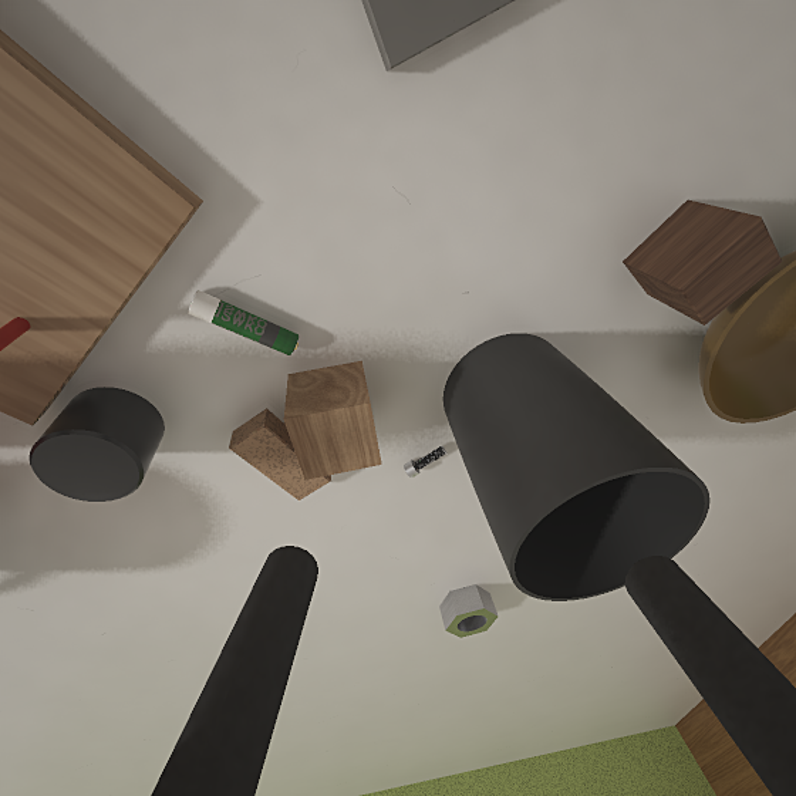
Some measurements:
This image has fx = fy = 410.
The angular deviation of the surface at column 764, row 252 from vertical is 90 degrees.
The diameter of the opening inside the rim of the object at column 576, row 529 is 7.0 cm.
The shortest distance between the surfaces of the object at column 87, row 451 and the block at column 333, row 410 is 6.4 cm.
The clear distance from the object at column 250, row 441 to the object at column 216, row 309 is 3.5 cm.
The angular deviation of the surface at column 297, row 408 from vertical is 1 degree.
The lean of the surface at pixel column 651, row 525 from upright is 0 degrees.
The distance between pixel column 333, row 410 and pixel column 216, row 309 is 6.2 cm.
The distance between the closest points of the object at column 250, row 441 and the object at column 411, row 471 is 4.2 cm.
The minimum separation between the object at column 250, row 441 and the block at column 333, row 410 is 0.5 cm.
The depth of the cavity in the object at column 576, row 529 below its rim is 9.4 cm.
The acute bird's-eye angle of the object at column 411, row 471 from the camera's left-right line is 34 degrees.
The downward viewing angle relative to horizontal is 54 degrees.
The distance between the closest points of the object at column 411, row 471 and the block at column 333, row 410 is 3.8 cm.
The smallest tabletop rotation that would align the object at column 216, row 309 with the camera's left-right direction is 32 degrees.
